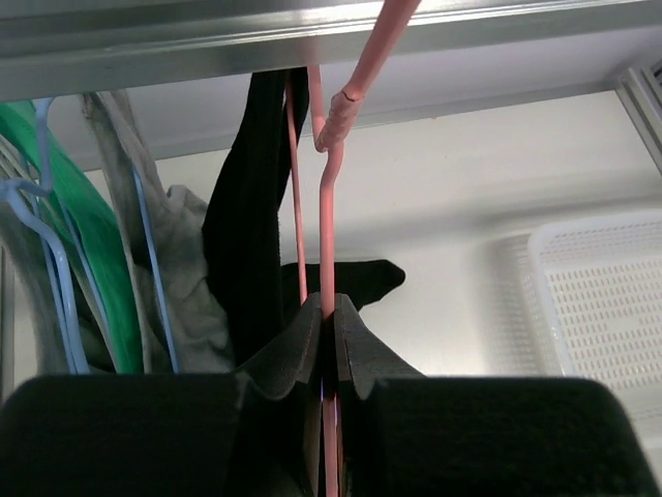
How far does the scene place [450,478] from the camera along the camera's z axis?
2.9 cm

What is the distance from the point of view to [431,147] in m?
0.65

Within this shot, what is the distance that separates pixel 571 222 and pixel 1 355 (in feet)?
2.37

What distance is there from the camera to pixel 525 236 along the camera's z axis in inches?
23.96

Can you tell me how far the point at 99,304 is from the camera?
0.26m

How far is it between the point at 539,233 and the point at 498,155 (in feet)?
0.67

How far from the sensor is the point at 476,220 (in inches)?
24.07

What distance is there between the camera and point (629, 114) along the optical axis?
2.276 ft

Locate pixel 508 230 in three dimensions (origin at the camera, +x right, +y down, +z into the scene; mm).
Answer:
(263, -37, 610)

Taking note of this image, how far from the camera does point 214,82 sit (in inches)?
20.80

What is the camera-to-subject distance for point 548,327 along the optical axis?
0.46 metres

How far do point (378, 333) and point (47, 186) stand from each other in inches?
16.18

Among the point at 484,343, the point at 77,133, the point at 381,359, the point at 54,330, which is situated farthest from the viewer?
the point at 484,343

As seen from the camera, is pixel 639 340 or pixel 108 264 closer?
pixel 108 264

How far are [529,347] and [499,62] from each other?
0.42 m

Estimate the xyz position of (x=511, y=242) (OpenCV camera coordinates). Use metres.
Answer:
(0.266, -0.018, 0.604)

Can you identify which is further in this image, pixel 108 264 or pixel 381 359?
pixel 108 264
